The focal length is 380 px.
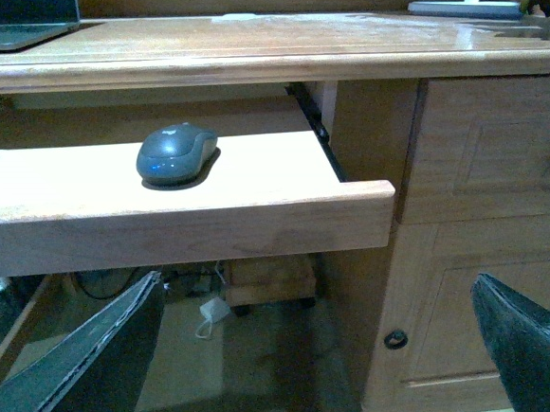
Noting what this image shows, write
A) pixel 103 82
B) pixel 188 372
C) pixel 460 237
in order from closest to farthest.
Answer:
pixel 103 82 < pixel 460 237 < pixel 188 372

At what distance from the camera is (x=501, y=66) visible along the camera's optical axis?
39.7cm

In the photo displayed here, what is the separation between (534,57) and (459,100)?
8.5 cm

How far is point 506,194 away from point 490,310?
1.597ft

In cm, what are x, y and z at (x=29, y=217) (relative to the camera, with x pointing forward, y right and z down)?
(24.5, -15.8, 0.7)

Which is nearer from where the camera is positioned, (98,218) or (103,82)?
(98,218)

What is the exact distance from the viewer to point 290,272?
96.5 cm

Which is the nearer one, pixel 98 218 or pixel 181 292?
pixel 98 218

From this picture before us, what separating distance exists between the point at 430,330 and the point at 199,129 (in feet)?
1.78

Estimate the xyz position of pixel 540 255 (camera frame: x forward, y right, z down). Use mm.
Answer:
(576, 416, 77)

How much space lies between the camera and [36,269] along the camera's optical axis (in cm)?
26.0

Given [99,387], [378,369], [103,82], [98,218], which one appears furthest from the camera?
[378,369]

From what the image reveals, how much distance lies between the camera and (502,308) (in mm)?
87

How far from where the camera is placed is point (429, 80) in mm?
412

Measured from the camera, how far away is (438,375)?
2.376ft

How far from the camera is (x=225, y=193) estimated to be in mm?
280

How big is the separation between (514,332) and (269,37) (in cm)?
48.1

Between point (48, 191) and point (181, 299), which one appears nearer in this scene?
point (48, 191)

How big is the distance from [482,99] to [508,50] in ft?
0.18

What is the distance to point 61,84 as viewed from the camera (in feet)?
1.22

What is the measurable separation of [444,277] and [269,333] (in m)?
0.51

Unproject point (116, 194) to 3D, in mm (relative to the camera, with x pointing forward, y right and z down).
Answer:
(281, -117, -8)

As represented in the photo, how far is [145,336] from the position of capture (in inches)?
3.57
